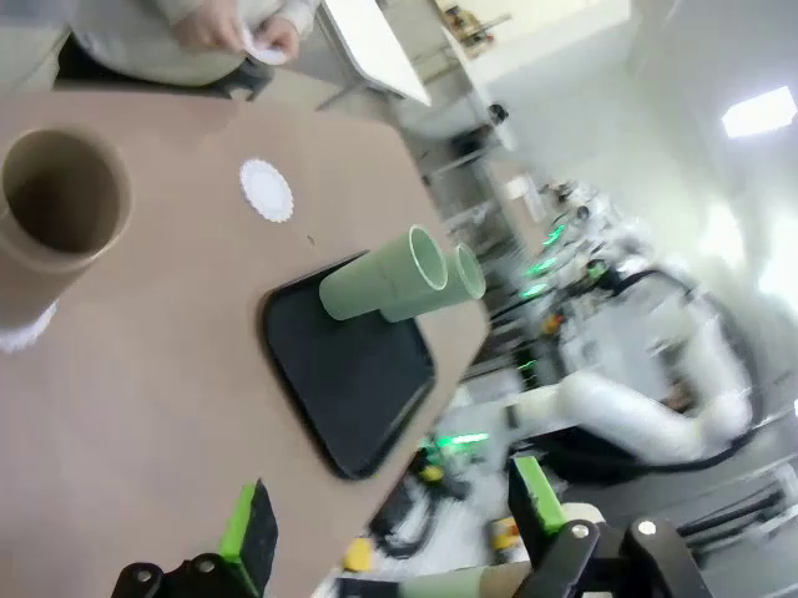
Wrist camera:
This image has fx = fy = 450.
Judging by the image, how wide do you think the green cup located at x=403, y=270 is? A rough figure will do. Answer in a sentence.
The green cup located at x=403, y=270 has a width of 7cm.
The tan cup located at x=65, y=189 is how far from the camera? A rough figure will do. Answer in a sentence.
From the viewpoint of this photo, the tan cup located at x=65, y=189 is 22cm away.
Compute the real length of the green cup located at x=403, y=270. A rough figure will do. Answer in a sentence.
Tip to tip, the green cup located at x=403, y=270 measures about 17cm.
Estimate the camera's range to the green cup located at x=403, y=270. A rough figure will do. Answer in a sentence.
The camera sees the green cup located at x=403, y=270 at a depth of 54cm.
